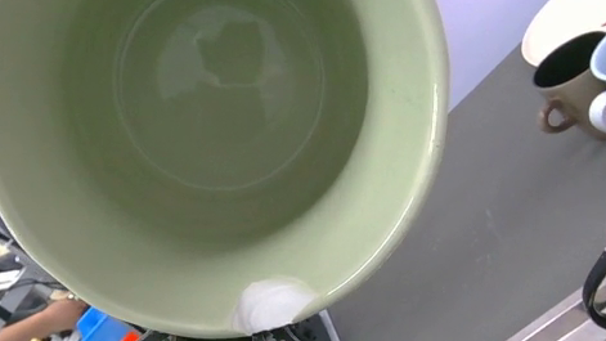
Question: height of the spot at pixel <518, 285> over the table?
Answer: ~0.0 centimetres

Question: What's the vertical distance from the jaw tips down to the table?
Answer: ~30.9 centimetres

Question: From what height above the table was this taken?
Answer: ~36.7 centimetres

